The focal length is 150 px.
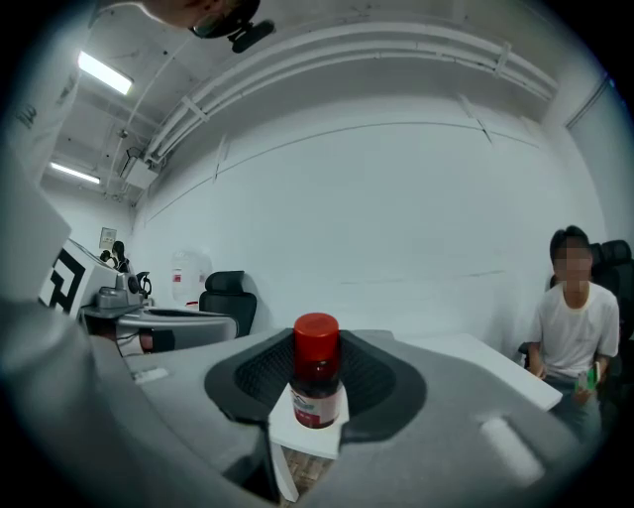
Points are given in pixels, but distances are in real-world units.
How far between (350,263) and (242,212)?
895 millimetres

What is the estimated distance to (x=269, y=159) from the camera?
1074 mm

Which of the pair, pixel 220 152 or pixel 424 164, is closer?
pixel 424 164

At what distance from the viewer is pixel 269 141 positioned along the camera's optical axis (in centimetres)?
111.4

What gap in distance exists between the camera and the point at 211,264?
1114 mm

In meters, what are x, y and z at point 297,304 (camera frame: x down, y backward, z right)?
(0.302, -0.859, -0.123)

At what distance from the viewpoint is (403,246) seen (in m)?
0.735

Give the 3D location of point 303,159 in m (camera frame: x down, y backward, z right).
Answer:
(-0.682, -0.980, -0.107)

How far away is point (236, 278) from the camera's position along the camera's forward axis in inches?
35.46

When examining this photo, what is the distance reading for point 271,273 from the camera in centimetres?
93.2

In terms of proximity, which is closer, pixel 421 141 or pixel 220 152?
pixel 421 141

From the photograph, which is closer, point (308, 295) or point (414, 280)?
point (414, 280)

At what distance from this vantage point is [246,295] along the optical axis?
88.0 centimetres

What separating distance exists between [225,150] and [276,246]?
141.2 cm

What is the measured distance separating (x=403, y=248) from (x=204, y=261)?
147.2cm

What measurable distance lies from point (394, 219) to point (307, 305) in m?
0.690

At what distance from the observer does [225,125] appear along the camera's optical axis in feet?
4.744

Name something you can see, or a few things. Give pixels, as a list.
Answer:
- small bottle (315,369)
